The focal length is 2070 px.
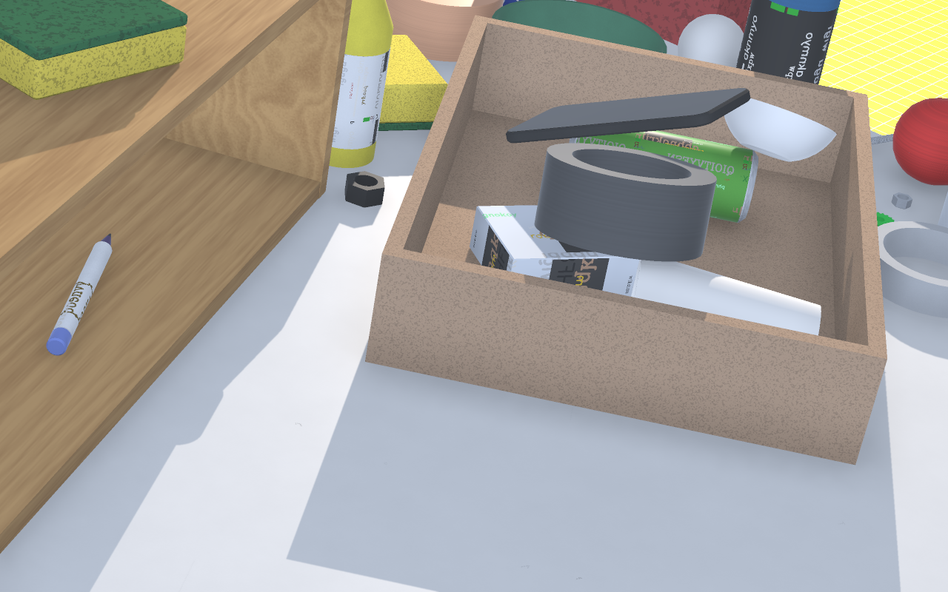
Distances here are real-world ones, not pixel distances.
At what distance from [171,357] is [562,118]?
36.4cm

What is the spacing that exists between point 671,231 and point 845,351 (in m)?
0.133

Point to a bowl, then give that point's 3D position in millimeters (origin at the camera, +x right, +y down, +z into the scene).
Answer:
(777, 131), at (209, -113, 1425)

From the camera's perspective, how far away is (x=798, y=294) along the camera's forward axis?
1.409 meters

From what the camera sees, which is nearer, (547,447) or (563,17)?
(547,447)

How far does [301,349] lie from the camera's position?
1.251 meters

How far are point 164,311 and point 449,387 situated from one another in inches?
6.95

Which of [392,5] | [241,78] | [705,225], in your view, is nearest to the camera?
[705,225]

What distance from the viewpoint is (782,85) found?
1544 mm

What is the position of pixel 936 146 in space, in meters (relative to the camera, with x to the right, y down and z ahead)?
(0.350, -0.114, 1.570)

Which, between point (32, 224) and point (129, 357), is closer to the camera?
point (32, 224)

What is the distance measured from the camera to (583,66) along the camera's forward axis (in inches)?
61.38

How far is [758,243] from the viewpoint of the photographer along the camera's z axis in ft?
4.811

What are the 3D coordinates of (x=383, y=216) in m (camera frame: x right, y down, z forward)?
(-0.062, -0.054, 1.418)

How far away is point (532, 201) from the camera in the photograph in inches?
57.78

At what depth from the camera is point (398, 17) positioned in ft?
5.449

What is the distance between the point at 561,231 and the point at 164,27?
285 millimetres

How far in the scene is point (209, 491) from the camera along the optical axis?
1110 millimetres
